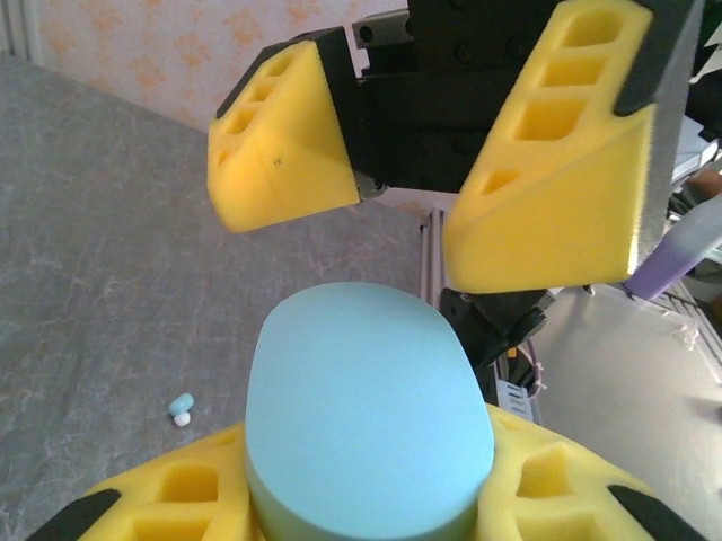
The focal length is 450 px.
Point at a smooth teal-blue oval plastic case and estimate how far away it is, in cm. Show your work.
Pixel: (369, 436)
Edge pixels: (246, 411), (486, 411)
Apparent size = 486 - 246 = 240 px
Physical size ≈ 3.8 cm
Depth = focal length * physical size / apparent size = 450 * 3.8 / 240 = 7.1 cm
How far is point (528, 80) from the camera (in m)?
0.09
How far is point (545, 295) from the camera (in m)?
0.44
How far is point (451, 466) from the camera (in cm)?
6.3
